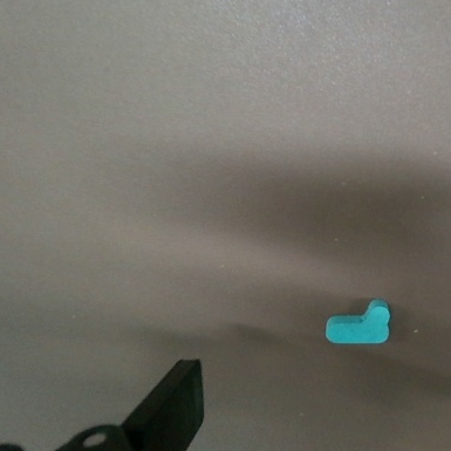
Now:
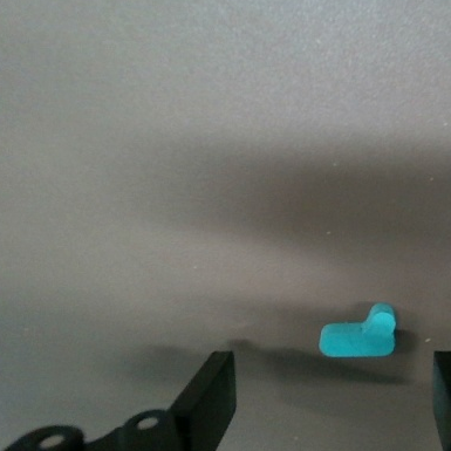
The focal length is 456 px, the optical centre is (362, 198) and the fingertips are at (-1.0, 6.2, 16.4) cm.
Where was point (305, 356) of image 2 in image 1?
[311, 342]
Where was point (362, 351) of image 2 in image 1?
[361, 338]
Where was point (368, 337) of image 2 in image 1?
[367, 327]
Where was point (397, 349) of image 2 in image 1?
[391, 337]
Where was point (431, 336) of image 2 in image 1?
[419, 328]
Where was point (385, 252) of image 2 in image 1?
[382, 256]
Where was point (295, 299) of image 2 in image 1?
[299, 292]
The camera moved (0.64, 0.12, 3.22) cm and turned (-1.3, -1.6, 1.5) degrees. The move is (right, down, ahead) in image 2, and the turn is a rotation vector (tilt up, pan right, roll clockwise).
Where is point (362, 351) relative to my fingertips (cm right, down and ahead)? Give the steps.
Match in image 1: (361, 338)
Lens distortion: small
Corrected for the turn = (361, 338) rotated by (1.3, 1.6, -1.5) degrees = (377, 327)
Parallax in y = 327 - 351 = -24 px
Pixels from centre = 327 - 198 = 129 px
Depth = (focal length * move down - pixels from centre * move ahead) / parallax = (456 * 0.12 - 129 * 3.22) / (-24) = (54.72 - 415.38) / (-24) = -360.66 / (-24) = 15.0 cm
Right of the camera = (x - centre x) * depth / focal length = (362 - 362) * 15.0 / 456 = 0.0 cm
Down from the camera = (y - centre y) * depth / focal length = (351 - 198) * 15.0 / 456 = 5.0 cm
Offset = (right, down, depth) - fingertips = (0.0, 5.0, 15.0) - (-1.0, 6.2, 16.4) = (1.0, -1.2, -1.4) cm
Between the fingers? maybe
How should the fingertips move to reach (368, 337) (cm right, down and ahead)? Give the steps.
Match in image 1: (367, 327)
Lens distortion: small
Corrected for the turn = (367, 327) rotated by (1.3, 1.6, -1.5) degrees = (383, 316)
Parallax in y = 316 - 337 = -21 px
Pixels from centre = 316 - 198 = 118 px
Depth = (focal length * move down - pixels from centre * move ahead) / parallax = (456 * 0.12 - 118 * 3.22) / (-21) = (54.72 - 379.96) / (-21) = -325.24 / (-21) = 15.5 cm
Right of the camera = (x - centre x) * depth / focal length = (368 - 362) * 15.5 / 456 = 0.2 cm
Down from the camera = (y - centre y) * depth / focal length = (337 - 198) * 15.5 / 456 = 4.7 cm
Offset = (right, down, depth) - fingertips = (0.2, 4.7, 15.5) - (-1.0, 6.2, 16.4) = (1.2, -1.5, -0.9) cm
Between the fingers? maybe
